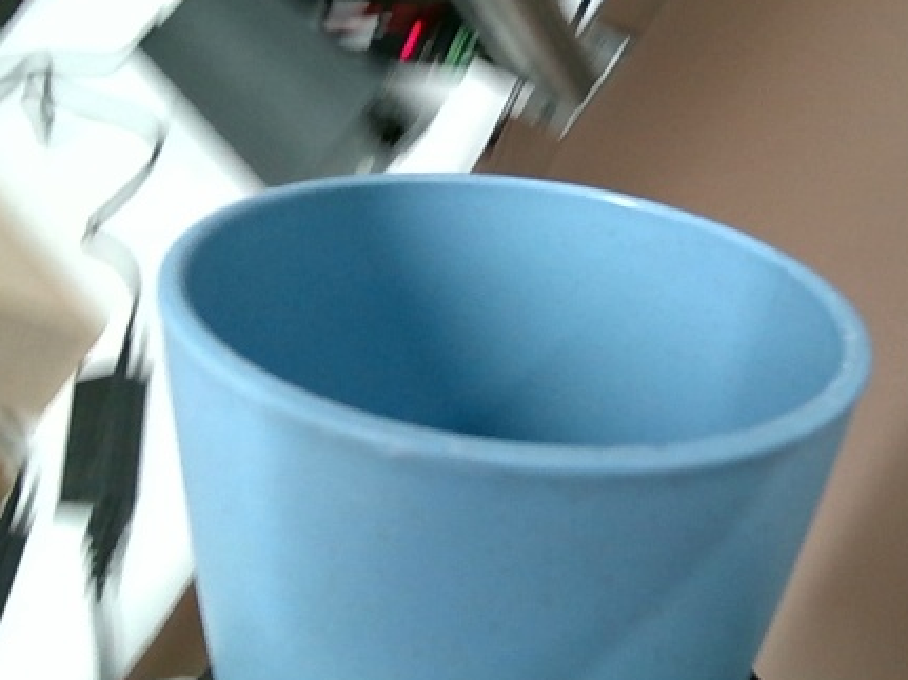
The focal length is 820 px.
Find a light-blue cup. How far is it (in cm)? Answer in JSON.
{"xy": [416, 544], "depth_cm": 7.0}
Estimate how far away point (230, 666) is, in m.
0.09
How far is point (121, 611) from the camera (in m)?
0.55
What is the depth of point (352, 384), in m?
0.13
